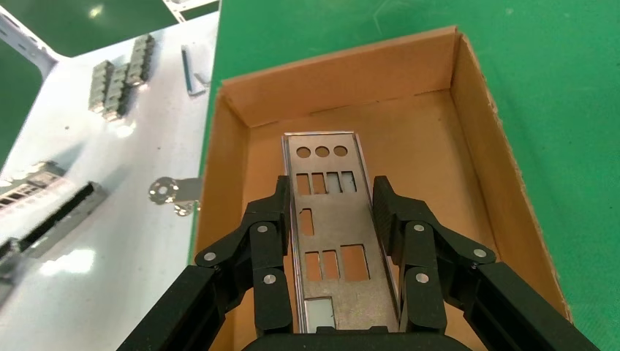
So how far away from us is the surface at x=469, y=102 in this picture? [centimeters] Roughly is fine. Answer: Roughly 23 cm
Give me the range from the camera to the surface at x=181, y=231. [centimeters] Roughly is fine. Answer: Roughly 39 cm
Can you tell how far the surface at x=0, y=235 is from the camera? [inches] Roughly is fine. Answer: Roughly 18 in
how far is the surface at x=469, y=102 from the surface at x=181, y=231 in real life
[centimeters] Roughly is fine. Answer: Roughly 34 cm
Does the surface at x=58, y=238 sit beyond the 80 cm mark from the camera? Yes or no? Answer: No
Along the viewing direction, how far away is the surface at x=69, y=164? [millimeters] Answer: Roughly 495 mm
